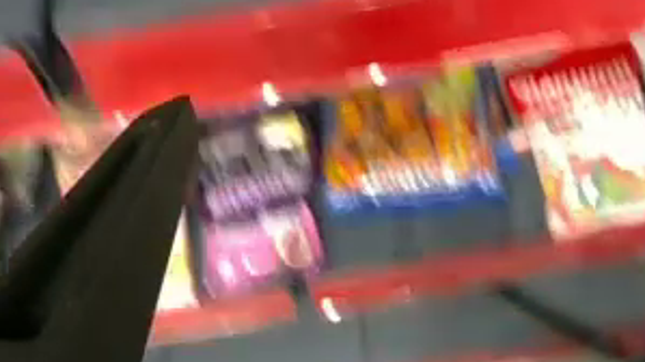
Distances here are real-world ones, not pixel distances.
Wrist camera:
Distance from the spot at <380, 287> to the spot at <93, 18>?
about 43.3 cm
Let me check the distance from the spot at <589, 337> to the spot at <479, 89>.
about 49.7 cm
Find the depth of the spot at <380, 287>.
about 65.5 cm
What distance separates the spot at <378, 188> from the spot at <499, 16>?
about 37.7 cm
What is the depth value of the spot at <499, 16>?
about 26.4 cm
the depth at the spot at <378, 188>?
about 63.4 cm
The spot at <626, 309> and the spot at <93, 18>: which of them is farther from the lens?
the spot at <626, 309>
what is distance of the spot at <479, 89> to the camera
about 65.1 cm
